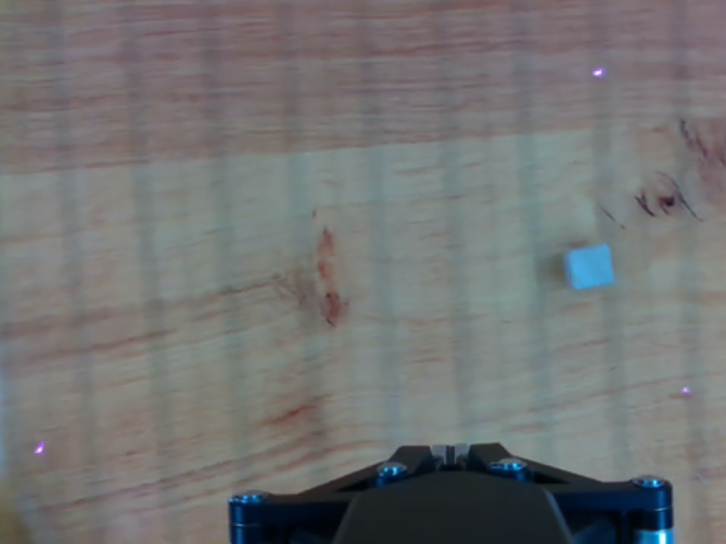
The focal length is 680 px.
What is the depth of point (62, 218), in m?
0.359
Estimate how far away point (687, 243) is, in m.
0.360
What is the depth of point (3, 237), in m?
0.360
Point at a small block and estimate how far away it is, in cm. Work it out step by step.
Position in the image: (590, 272)
Edges: (566, 271), (611, 263)
Size in the image = sqrt((611 - 566)^2 + (271 - 263)^2) = 46 px
True size ≈ 2.3 cm
Distance = focal length * true size / size in the image = 680 * 2.3 / 46 = 34.0 cm
